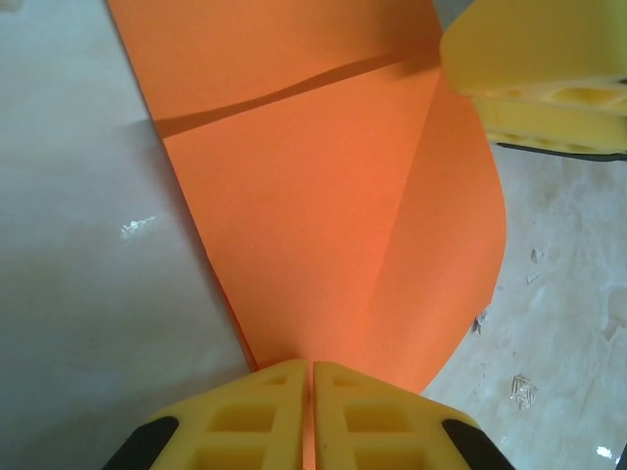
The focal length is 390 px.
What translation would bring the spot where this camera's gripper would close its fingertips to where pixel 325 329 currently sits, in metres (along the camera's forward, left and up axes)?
(0.004, -0.004, 0.011)

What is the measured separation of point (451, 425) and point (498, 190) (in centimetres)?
10.4

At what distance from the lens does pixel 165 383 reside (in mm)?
78

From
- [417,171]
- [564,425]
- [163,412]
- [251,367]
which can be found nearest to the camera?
[163,412]

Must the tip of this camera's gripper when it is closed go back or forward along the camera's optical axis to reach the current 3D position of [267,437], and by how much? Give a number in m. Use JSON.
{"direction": "back", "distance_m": 0.035}

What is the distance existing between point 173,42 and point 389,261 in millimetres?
76

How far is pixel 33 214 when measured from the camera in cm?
6.6

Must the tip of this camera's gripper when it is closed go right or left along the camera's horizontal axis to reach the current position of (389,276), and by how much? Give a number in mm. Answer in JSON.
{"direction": "right", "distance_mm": 22}

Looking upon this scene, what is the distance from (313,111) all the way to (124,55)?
0.141 ft

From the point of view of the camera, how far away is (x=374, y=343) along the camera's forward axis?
0.107 meters

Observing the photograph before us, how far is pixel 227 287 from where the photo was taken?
8.5cm

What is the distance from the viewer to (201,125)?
0.081 metres

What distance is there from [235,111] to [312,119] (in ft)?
0.066

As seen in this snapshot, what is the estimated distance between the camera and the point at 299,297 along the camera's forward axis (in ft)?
0.307

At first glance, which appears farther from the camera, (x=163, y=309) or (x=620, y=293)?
(x=620, y=293)

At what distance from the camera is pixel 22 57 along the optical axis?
65mm

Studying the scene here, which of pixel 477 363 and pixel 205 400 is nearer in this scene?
pixel 205 400

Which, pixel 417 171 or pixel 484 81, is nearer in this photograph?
pixel 484 81

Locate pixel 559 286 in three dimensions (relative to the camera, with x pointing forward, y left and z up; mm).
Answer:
(178, -118, -22)

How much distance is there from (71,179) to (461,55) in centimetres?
8.4

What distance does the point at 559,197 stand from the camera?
0.589 feet

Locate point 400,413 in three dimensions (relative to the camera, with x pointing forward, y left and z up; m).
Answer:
(0.069, -0.017, -0.031)

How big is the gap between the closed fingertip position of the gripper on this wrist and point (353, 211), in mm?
44

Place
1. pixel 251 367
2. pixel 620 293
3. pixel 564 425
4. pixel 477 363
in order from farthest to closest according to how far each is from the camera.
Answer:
pixel 620 293 > pixel 564 425 > pixel 477 363 > pixel 251 367

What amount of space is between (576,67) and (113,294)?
93 millimetres

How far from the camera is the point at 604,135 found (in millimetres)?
100

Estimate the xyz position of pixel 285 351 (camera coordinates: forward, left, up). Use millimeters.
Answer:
(93, 5, -27)
